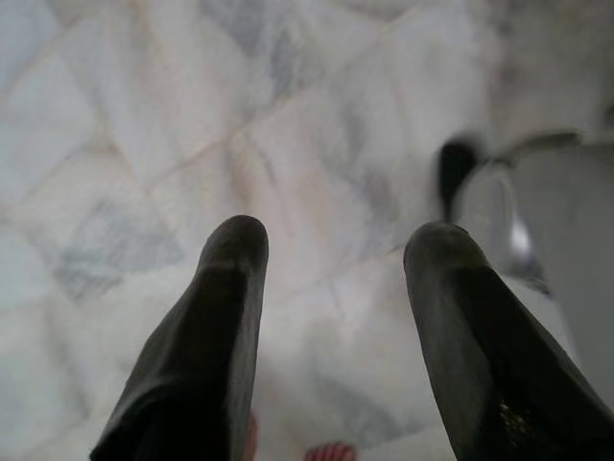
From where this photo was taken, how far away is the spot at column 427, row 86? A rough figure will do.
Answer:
I'd estimate 0.57 meters.
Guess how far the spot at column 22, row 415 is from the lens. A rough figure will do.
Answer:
Its depth is about 0.85 meters.
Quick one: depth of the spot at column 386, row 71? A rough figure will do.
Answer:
Looks like 0.58 meters.
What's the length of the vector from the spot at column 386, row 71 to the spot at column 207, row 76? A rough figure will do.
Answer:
That's roughly 0.28 meters.
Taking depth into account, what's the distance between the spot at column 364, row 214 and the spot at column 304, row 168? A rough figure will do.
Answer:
0.12 meters
